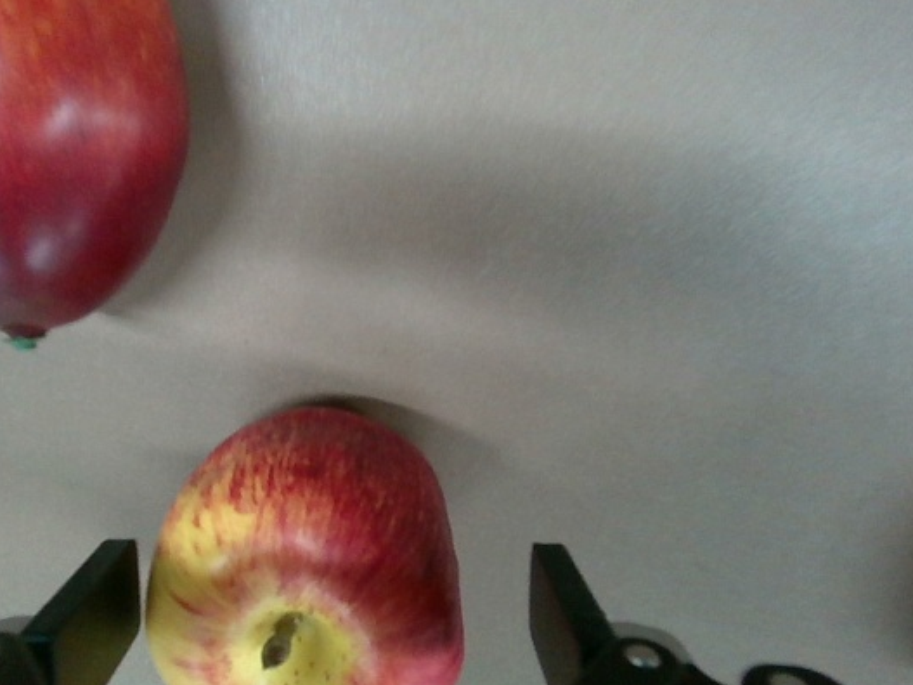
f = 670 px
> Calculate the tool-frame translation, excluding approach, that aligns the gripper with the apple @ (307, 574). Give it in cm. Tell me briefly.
0.3 cm to the left and 1.8 cm up, roughly.
